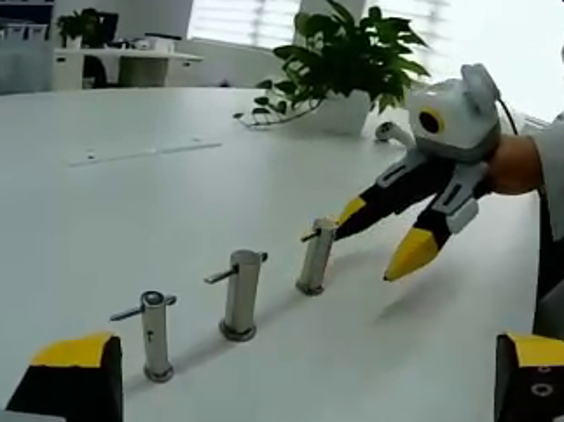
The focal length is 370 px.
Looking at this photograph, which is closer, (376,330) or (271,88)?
(376,330)

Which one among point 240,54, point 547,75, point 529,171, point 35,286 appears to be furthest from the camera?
point 240,54

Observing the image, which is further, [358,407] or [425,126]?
[425,126]

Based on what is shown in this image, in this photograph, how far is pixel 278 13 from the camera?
3098 mm

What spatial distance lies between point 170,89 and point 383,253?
1029mm

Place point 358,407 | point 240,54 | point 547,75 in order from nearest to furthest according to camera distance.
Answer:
1. point 358,407
2. point 547,75
3. point 240,54

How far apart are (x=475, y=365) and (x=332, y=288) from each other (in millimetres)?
145

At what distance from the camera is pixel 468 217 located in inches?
11.26

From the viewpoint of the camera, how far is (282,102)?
82.3 cm

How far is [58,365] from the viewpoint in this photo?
3.05 inches

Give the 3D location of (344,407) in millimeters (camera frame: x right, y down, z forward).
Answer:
(38, 125, 207)

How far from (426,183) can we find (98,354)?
313 mm

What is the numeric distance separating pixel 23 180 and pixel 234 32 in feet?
11.837

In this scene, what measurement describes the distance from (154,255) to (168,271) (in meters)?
0.028

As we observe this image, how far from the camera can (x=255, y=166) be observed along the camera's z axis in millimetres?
597

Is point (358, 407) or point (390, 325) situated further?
point (390, 325)

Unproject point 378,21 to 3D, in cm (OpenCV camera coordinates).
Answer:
(24.4, -48.5, 83.6)

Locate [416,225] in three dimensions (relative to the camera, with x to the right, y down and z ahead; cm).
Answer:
(11.1, 1.3, 29.3)

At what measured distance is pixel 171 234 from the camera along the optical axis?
362mm

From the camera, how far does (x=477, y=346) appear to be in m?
0.271

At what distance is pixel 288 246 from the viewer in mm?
385

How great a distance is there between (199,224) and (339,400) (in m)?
0.245

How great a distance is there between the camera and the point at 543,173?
0.284 meters
